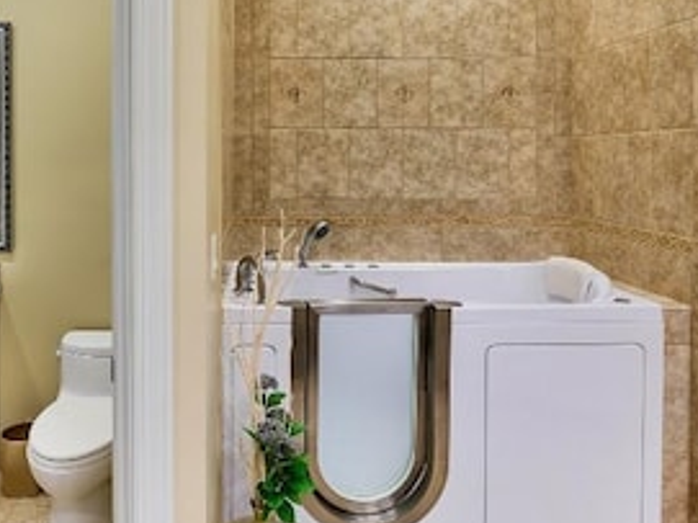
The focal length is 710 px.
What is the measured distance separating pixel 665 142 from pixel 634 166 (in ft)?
0.69

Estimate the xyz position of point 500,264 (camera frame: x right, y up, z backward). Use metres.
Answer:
(0.61, 0.01, -3.22)

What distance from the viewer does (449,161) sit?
10.4 feet

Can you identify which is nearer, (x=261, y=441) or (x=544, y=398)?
(x=261, y=441)

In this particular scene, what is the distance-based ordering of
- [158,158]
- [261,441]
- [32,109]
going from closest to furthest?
1. [158,158]
2. [261,441]
3. [32,109]

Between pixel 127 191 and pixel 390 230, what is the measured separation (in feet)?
6.18

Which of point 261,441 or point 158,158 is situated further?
point 261,441

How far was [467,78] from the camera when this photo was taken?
3.14 m

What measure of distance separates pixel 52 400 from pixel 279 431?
4.75 ft

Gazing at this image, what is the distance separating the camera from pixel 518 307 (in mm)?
2326

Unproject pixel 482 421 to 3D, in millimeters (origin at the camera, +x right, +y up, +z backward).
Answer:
(376, -463, -2341)

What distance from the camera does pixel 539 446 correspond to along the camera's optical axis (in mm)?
2376

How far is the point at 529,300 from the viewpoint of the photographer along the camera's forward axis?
3.16 meters

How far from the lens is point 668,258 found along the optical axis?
2502mm

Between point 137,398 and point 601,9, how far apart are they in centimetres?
236

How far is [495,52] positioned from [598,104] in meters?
0.48

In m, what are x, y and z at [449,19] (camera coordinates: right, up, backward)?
(0.42, 1.05, -3.08)

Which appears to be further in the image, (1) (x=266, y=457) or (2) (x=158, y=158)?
(1) (x=266, y=457)

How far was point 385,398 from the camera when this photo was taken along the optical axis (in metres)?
2.34

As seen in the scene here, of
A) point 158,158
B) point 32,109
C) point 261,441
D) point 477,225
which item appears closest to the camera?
point 158,158

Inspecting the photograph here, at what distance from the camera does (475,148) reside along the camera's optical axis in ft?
10.5

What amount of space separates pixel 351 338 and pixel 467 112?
1339 mm

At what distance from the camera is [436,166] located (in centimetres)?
317
